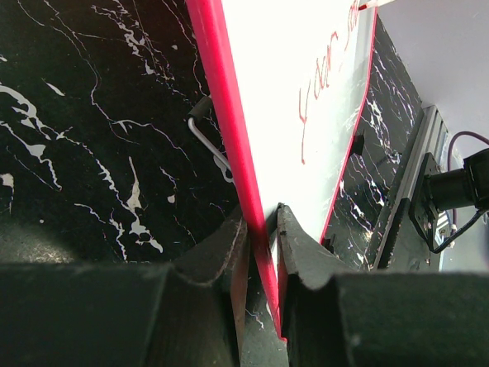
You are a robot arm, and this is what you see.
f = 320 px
**How far ahead, along the approach direction, is the whiteboard at 285,40 from the gripper fingers in centimetres?**
2.8

**Please check if the fingers are aligned to the whiteboard at 285,40 within 4.9 cm. Return a boolean.**
False

